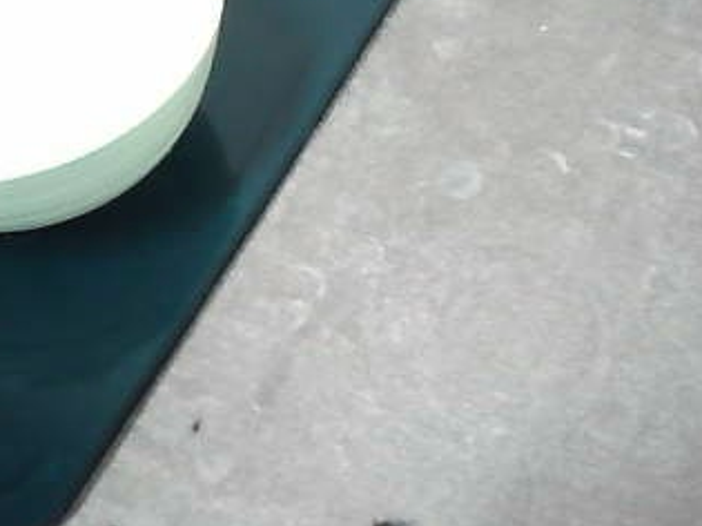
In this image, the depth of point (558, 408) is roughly 28.4 centimeters.
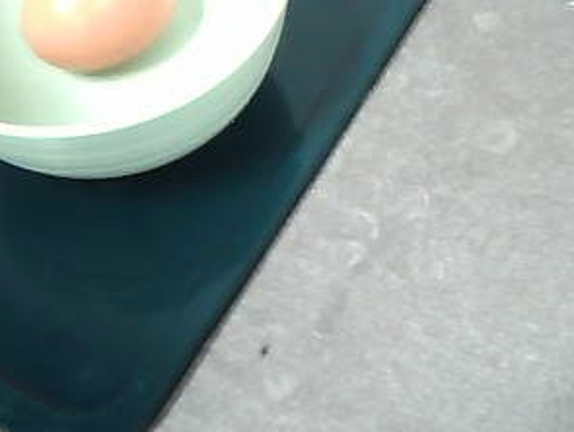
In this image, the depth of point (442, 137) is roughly 31.9 centimeters.
